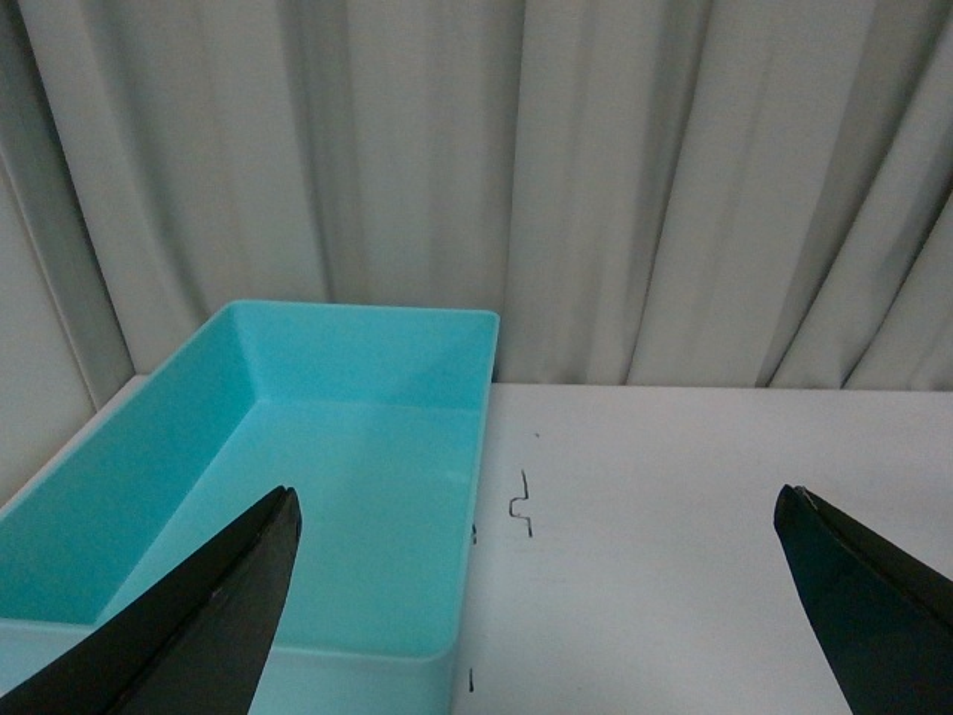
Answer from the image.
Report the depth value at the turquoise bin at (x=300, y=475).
474 millimetres.
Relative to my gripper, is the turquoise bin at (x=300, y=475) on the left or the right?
Left.
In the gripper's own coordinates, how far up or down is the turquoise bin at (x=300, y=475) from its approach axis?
Down by 243 millimetres.
